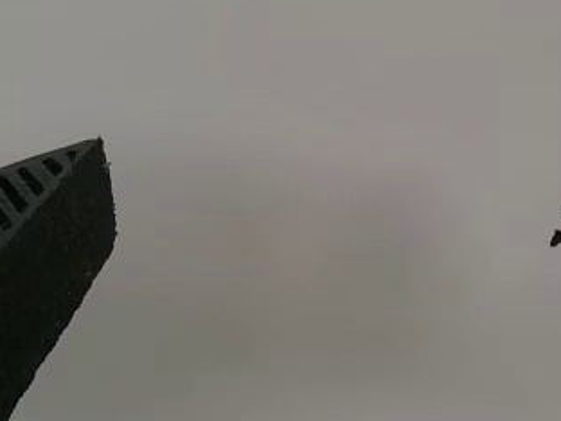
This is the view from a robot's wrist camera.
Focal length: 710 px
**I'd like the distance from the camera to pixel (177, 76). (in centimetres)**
37.0 centimetres

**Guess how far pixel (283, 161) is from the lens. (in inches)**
13.1 inches

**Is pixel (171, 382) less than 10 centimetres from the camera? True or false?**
false

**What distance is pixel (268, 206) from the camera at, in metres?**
0.320 metres

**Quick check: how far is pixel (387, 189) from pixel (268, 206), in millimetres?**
53 millimetres

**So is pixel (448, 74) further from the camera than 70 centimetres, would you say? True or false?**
false

